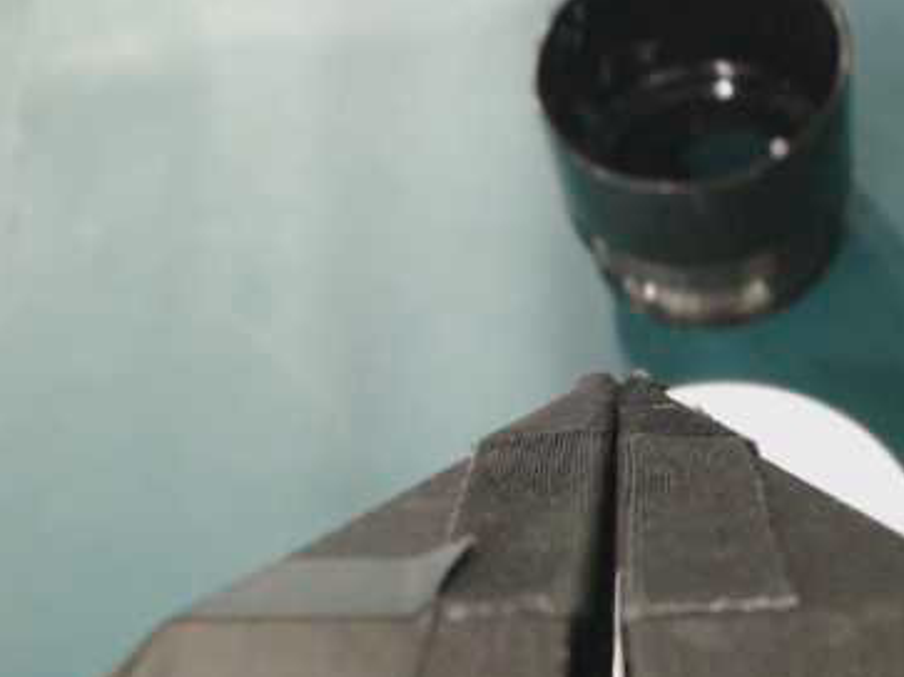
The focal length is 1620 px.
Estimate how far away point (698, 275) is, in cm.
37.5
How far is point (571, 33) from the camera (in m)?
0.377
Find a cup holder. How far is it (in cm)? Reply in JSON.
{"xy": [696, 130], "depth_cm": 41.7}
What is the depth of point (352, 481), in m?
0.387
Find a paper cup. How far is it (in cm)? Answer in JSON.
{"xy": [857, 466], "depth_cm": 30.1}
